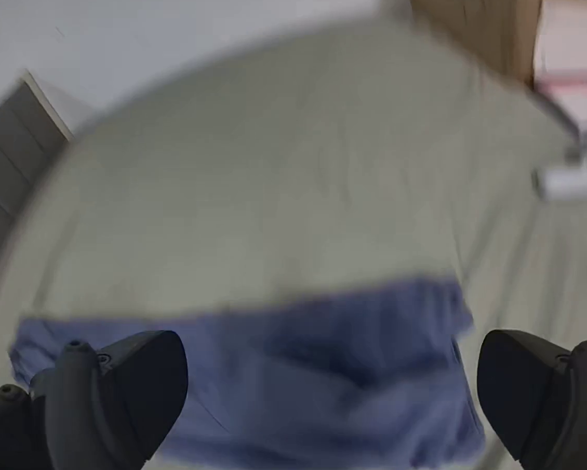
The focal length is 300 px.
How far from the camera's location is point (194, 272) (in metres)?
0.361

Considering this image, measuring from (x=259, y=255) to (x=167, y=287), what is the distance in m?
0.133

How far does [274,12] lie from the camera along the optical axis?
772 mm

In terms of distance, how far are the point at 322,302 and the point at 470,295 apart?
0.145m

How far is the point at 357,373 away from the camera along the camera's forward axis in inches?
9.45

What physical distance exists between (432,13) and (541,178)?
0.618m

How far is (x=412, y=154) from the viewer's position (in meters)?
0.358

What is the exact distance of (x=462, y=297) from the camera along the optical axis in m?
0.245

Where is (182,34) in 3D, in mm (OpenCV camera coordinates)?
(-404, -668, 812)

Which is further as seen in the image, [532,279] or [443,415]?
[532,279]

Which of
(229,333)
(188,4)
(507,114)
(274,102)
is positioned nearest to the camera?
(229,333)

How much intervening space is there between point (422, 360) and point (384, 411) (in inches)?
2.14

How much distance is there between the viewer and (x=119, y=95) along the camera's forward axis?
38.65 inches

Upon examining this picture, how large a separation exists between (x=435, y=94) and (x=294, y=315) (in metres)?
0.408

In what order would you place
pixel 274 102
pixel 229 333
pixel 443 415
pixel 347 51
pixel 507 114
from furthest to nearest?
pixel 347 51
pixel 274 102
pixel 507 114
pixel 229 333
pixel 443 415

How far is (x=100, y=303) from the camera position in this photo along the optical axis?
0.385 m

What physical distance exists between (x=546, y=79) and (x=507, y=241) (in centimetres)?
37.5

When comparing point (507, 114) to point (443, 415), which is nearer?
point (443, 415)

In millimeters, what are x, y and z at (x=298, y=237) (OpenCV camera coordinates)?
(6, 3, 341)

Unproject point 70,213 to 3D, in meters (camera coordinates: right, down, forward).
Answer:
(-0.534, -0.033, 0.581)

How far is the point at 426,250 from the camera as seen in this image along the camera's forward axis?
0.283 metres

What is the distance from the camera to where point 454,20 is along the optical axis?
0.478m

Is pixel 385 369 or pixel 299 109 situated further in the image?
pixel 299 109
